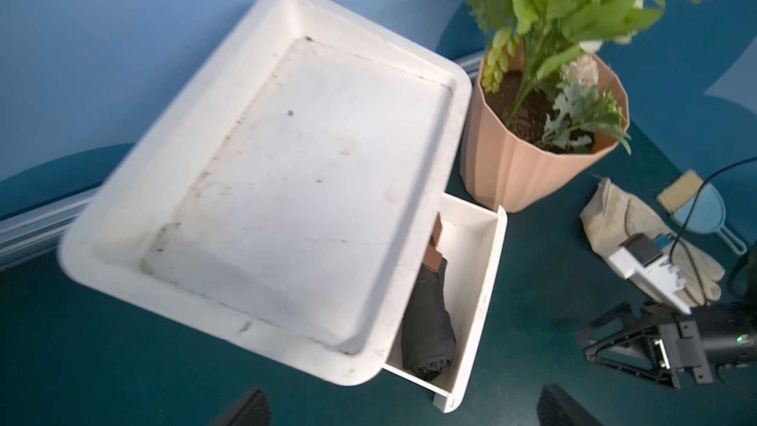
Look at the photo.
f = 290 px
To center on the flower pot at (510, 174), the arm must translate right.
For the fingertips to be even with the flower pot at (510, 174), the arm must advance 0.312 metres.
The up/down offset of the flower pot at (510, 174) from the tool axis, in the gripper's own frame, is 0.036 metres down.
